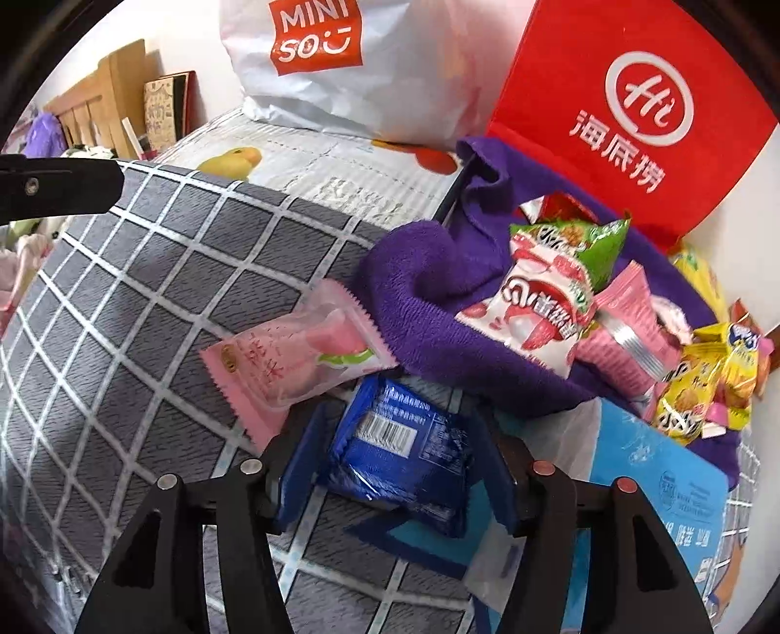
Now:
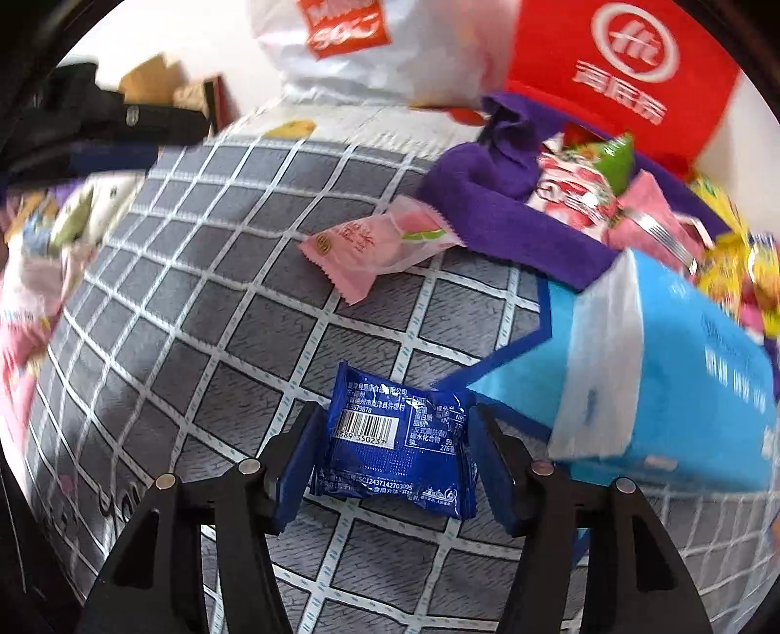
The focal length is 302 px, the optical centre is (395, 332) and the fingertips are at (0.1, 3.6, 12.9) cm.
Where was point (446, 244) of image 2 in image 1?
[372, 369]
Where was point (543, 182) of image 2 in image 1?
[512, 279]
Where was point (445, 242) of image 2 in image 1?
[370, 367]
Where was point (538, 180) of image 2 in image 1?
[506, 274]
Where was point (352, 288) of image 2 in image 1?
[261, 423]
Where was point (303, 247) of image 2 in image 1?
[207, 356]
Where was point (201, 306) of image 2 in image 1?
[113, 396]
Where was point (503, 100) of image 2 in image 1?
[481, 148]
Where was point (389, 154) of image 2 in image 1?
[330, 214]
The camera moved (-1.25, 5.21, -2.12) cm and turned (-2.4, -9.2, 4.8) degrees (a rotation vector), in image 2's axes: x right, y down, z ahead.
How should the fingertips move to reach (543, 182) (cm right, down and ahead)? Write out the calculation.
Same point in image 1: (512, 279)
Lens distortion: too large to triangulate
Depth ≈ 14.8 cm
Right of the camera ≈ 8.8 cm
Down from the camera ≈ -8.9 cm
Offset = (right, down, depth) − fingertips = (8.8, -8.9, 14.8) − (0.1, 3.6, 12.9) = (8.7, -12.5, 1.9) cm
Between the fingers? no
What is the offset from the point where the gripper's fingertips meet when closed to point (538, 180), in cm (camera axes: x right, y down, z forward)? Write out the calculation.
Same point in image 1: (506, 274)
Lens distortion: too large to triangulate
Depth ≈ 15.3 cm
Right of the camera ≈ 8.8 cm
Down from the camera ≈ -9.3 cm
Offset = (right, down, depth) − fingertips = (8.8, -9.3, 15.3) − (0.1, 3.6, 12.9) = (8.7, -12.9, 2.4) cm
Between the fingers? no
